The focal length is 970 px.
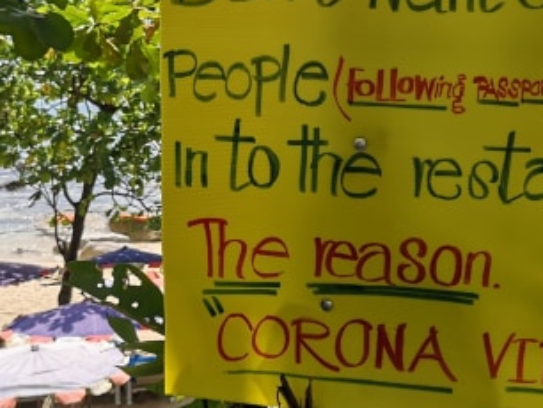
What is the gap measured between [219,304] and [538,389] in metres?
0.35

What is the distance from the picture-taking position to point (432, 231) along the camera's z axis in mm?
985

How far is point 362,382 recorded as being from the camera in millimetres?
1028

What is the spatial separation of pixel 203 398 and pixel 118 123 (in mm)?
11594

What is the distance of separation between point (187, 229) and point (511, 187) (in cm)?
35

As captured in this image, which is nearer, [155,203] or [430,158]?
[430,158]

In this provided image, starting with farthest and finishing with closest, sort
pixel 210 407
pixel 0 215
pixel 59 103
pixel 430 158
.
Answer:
pixel 0 215 > pixel 59 103 > pixel 210 407 > pixel 430 158

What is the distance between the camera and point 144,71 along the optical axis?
248cm

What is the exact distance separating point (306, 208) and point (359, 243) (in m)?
0.07

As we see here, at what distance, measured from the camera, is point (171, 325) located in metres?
1.10

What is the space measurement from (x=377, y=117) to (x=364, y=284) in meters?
0.18

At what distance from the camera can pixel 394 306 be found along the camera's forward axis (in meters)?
1.01

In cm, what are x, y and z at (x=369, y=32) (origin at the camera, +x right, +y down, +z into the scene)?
(10, -17, 97)

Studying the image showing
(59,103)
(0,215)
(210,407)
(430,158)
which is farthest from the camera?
(0,215)

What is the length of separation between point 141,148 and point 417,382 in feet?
38.5

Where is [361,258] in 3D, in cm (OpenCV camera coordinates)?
(9, 6, 102)

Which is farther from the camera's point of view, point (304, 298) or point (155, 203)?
point (155, 203)

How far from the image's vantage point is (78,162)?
1300 centimetres

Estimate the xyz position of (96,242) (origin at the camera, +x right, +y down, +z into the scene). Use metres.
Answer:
(-3.82, 0.80, 22.70)

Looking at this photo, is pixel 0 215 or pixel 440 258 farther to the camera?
pixel 0 215

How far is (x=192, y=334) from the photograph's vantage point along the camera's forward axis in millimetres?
1094

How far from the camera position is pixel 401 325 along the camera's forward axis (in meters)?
1.02

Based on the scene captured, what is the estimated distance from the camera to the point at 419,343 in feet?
3.31
